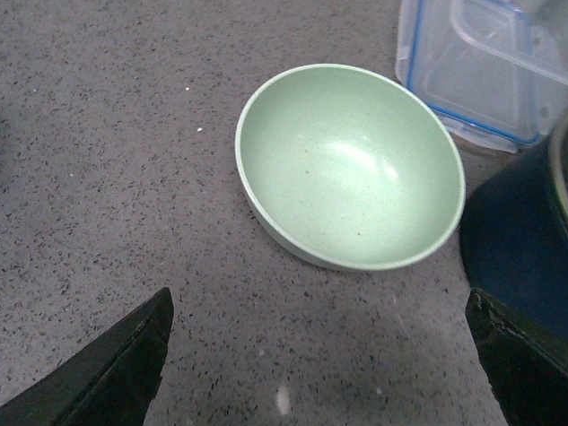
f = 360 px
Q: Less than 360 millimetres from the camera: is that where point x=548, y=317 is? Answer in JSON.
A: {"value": true}
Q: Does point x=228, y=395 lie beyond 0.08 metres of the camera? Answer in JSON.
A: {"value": true}
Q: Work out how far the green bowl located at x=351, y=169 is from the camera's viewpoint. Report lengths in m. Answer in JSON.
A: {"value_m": 0.261}
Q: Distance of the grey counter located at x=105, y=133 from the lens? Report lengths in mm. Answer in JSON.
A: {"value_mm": 244}
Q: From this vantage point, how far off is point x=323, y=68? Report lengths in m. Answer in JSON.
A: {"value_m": 0.226}
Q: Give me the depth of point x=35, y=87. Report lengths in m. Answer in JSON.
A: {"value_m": 0.250}
